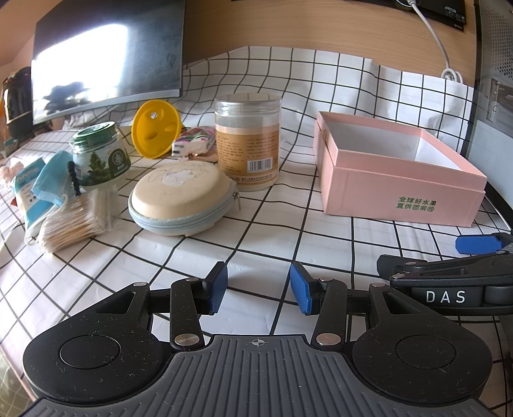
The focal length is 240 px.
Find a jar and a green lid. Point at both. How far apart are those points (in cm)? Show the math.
Jar: at (246, 117), depth ≈ 22.3 cm
Green lid: at (96, 135), depth ≈ 23.4 cm
Offset in the image plane ≈ 18.6 cm
Depth offset = 23.4 − 22.3 = 1.1 cm
Total distance = √(offset in the image plane² + depth offset²) = √(18.6² + 1.1²) = 18.6 cm
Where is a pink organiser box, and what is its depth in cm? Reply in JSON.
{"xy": [383, 170], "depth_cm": 19.3}
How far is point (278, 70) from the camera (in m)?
0.42
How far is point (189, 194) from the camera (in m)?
0.19
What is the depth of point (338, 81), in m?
0.38
